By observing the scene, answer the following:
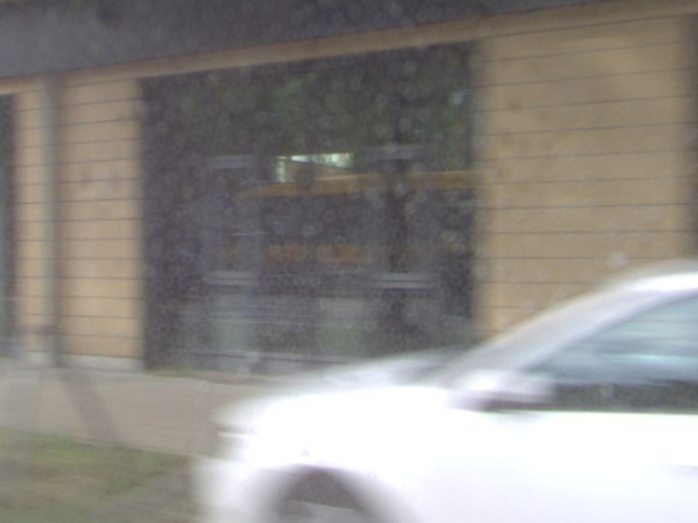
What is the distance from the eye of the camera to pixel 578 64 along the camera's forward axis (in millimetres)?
8352

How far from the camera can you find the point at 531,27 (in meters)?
8.49

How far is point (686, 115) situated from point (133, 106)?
209 inches

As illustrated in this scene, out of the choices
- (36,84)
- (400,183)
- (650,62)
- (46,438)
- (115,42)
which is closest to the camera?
(46,438)

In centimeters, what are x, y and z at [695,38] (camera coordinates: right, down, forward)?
(269, -169, 824)

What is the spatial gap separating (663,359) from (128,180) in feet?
21.8

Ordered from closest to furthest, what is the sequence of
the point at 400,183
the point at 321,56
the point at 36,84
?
the point at 321,56
the point at 36,84
the point at 400,183

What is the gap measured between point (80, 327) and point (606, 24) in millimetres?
6023

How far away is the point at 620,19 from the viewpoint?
820 cm

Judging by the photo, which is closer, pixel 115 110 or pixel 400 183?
pixel 115 110

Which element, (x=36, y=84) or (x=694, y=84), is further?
(x=36, y=84)

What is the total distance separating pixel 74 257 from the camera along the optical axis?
1052cm

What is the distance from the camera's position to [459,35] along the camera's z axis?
344 inches

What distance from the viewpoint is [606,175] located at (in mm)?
8297

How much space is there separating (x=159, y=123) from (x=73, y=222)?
1.40 metres

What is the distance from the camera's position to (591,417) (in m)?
3.53

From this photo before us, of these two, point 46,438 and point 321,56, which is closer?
point 46,438

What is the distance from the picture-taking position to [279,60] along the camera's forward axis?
9450mm

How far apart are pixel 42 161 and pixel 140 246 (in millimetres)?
1587

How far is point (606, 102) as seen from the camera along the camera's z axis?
8255 millimetres

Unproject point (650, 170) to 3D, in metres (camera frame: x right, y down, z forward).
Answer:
(2.32, -0.69, 8.16)

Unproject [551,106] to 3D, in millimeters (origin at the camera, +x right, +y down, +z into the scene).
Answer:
(1629, -1227, 8438)

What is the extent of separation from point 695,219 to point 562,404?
527cm
